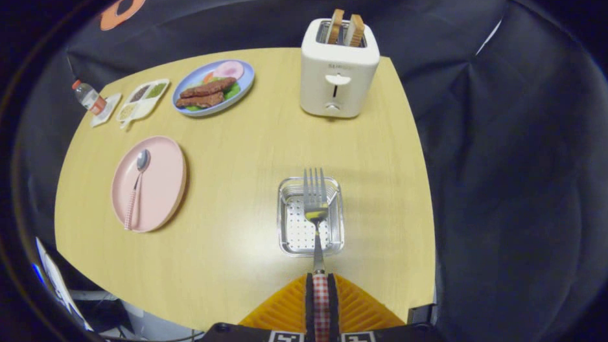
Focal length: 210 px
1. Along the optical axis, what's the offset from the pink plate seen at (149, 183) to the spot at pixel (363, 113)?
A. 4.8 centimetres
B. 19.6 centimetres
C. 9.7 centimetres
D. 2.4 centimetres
C.
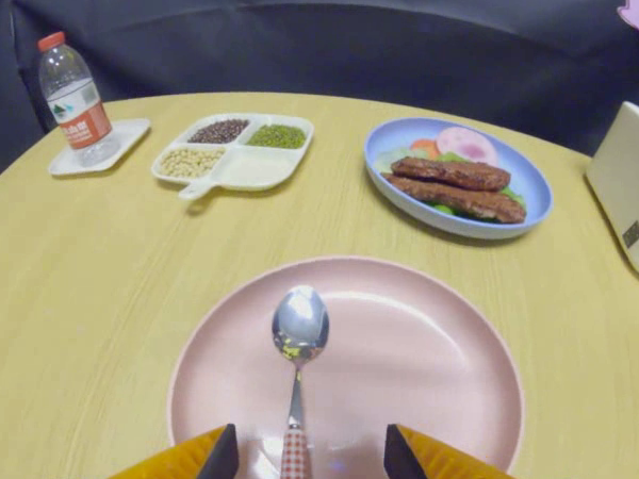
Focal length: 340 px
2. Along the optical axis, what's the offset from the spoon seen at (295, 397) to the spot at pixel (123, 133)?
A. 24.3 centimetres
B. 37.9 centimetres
A.
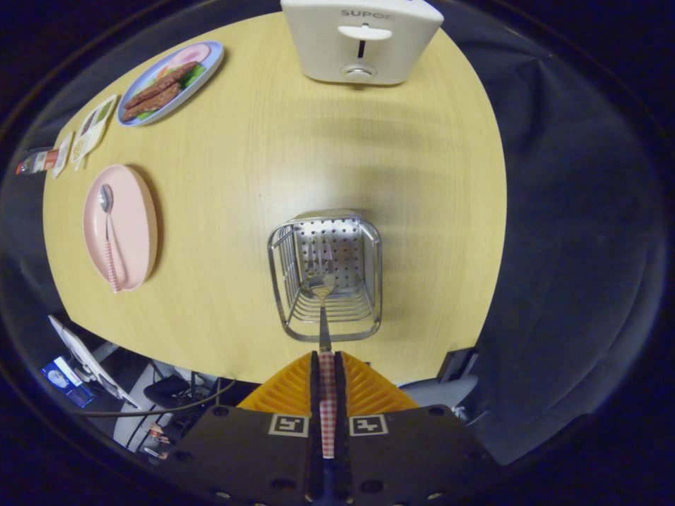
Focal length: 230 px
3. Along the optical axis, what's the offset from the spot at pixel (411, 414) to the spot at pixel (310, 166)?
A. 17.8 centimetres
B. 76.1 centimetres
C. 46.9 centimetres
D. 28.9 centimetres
A.
